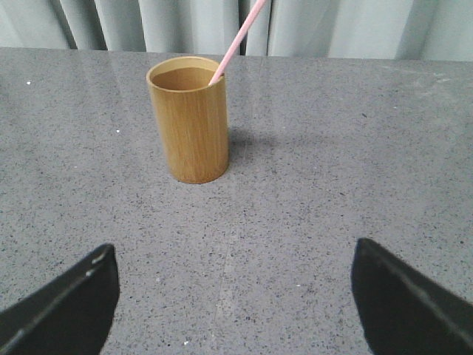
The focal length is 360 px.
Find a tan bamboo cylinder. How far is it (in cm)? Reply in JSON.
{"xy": [190, 119], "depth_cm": 37.5}
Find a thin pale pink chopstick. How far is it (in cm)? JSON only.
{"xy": [236, 41], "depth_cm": 35.2}
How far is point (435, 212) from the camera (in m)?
0.399
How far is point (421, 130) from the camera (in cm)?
51.0
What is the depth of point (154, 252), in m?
0.369
